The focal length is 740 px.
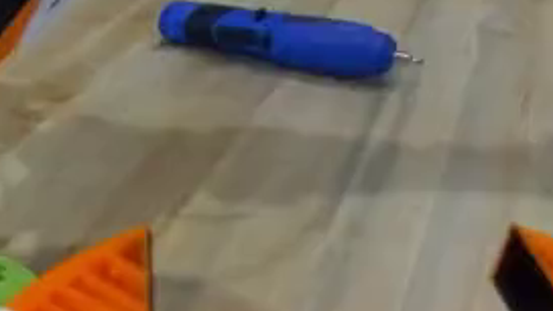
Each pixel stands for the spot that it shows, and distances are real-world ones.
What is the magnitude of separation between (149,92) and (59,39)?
0.13 meters

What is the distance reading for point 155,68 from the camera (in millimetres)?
637

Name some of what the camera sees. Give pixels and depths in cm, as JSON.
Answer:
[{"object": "screwdriver", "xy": [281, 41], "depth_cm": 64.4}]

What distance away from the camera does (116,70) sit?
2.050ft

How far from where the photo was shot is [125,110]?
1.870ft

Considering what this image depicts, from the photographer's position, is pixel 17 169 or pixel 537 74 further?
pixel 537 74

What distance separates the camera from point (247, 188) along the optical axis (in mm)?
503

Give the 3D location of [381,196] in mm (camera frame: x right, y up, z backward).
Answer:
(69, -28, -516)

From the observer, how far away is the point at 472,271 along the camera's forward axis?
46.1cm

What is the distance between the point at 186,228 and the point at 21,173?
0.403ft

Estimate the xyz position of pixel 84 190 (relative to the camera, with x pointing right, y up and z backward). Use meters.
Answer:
(-0.126, -0.022, -0.475)

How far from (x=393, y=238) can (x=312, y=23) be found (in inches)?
9.44

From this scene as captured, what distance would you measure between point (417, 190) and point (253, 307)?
0.574 ft

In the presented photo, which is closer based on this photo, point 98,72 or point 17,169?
point 17,169

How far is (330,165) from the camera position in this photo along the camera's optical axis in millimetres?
540

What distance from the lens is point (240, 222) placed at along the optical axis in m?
0.47

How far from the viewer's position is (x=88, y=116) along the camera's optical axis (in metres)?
0.55

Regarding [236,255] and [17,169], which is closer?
[236,255]
